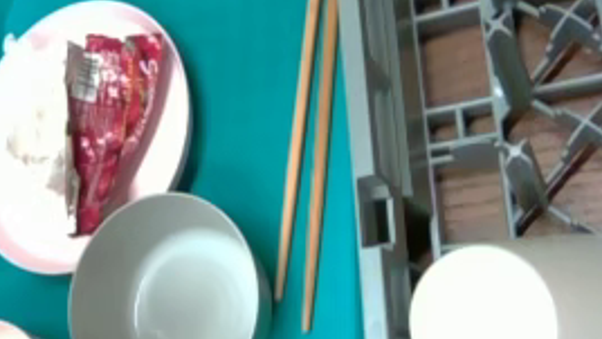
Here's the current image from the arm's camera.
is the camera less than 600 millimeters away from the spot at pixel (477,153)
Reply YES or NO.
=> YES
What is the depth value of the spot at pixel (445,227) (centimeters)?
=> 38.1 centimeters
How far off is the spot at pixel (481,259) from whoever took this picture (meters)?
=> 0.265 meters
